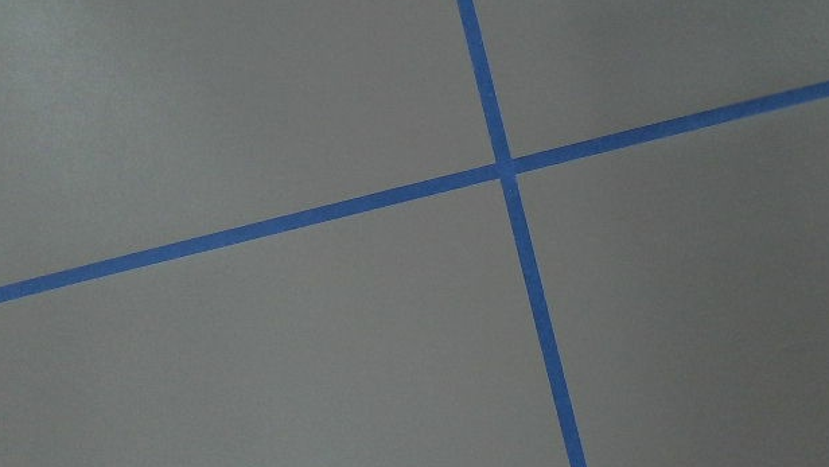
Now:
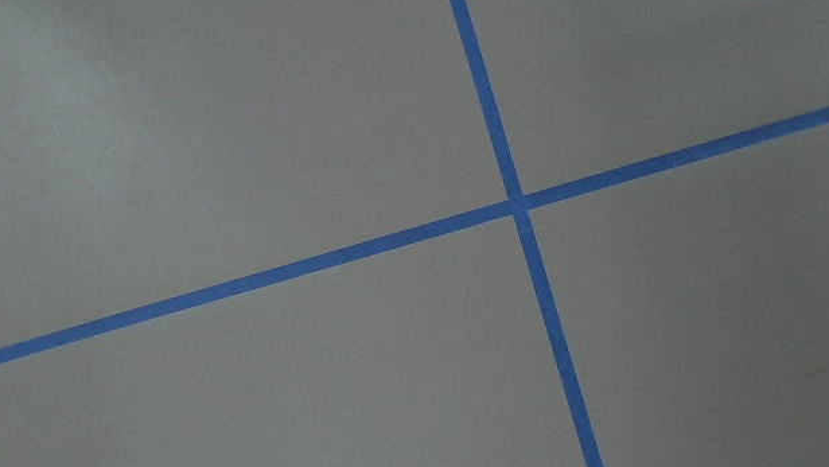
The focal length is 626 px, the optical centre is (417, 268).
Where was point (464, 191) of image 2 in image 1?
[452, 152]
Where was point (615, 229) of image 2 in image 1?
[603, 197]
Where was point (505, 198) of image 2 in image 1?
[493, 161]
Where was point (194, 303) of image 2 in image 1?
[166, 257]
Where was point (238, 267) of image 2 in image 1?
[214, 221]
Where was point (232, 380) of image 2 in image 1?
[204, 337]
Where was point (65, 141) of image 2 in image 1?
[34, 82]
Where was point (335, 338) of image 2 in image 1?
[313, 298]
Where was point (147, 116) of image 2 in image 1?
[122, 59]
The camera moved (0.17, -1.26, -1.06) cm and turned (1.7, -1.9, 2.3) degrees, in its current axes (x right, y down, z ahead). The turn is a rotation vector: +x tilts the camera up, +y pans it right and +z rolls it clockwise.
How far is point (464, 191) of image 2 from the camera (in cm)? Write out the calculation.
Same point in image 1: (452, 152)
Lens distortion: small
Without the rotation = (452, 152) rotated by (-1.7, 1.9, -2.3) degrees = (468, 169)
Disparity in y = 169 - 191 = -22 px
Pixels from centre = 169 - 268 = -99 px
Depth = (focal length * move down - pixels from centre * move ahead) / disparity = (626 * (-1.26) - (-99) * (-1.06)) / (-22) = (-788.76 - 104.94) / (-22) = -893.7 / (-22) = 40.6 cm
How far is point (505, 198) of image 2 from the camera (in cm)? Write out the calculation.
Same point in image 1: (493, 161)
Lens distortion: small
Without the rotation = (493, 161) rotated by (-1.7, 1.9, -2.3) degrees = (510, 176)
Disparity in y = 176 - 198 = -22 px
Pixels from centre = 176 - 268 = -92 px
Depth = (focal length * move down - pixels from centre * move ahead) / disparity = (626 * (-1.26) - (-92) * (-1.06)) / (-22) = (-788.76 - 97.52) / (-22) = -886.28 / (-22) = 40.3 cm
